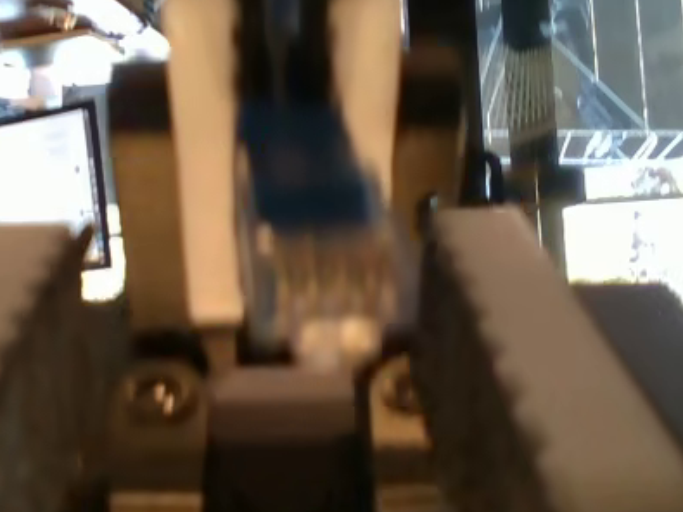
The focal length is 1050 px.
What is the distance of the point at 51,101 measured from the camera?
218.9 cm

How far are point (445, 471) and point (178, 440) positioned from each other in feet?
0.132

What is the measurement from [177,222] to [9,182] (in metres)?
2.093

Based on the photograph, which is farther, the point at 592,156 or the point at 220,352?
the point at 592,156

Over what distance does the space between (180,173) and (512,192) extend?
2.882m

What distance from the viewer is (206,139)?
103mm

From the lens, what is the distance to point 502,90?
9.616ft

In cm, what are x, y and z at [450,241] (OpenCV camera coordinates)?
(0.9, -0.1, 9.1)

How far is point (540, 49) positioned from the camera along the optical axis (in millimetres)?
2985

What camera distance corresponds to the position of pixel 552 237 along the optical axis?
2.866 m

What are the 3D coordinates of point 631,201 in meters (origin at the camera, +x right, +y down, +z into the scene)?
(0.898, -0.170, 3.355)

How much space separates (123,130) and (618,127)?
311.6 centimetres

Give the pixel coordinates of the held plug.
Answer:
(315, 206)

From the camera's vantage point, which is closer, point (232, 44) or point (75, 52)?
point (232, 44)

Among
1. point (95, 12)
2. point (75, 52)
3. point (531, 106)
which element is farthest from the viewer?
point (531, 106)

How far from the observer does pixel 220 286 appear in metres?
0.113

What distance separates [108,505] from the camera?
0.113m

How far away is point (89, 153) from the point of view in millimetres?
2002
